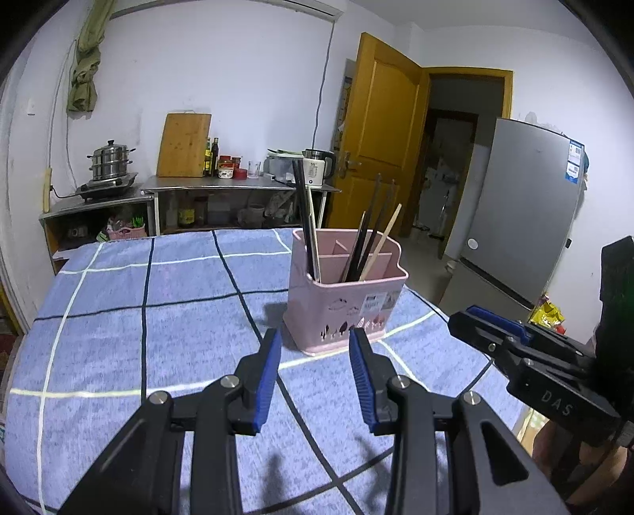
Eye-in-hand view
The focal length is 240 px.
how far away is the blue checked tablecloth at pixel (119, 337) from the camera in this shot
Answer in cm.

Along the camera's viewing axis, the blue checked tablecloth at pixel (119, 337) is 25.0 cm out.

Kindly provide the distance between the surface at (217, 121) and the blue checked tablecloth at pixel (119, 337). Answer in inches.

The distance of the surface at (217, 121) from the blue checked tablecloth at pixel (119, 337) is about 61.4 in.

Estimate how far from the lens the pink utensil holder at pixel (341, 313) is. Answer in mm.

In camera coordinates, the pink utensil holder at pixel (341, 313) has a depth of 297 mm.

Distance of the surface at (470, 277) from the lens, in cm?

Along the camera's viewing axis, the surface at (470, 277) is 102.6 cm out.

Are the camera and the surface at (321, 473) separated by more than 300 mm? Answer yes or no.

No.

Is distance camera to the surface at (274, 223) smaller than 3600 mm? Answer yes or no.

Yes.

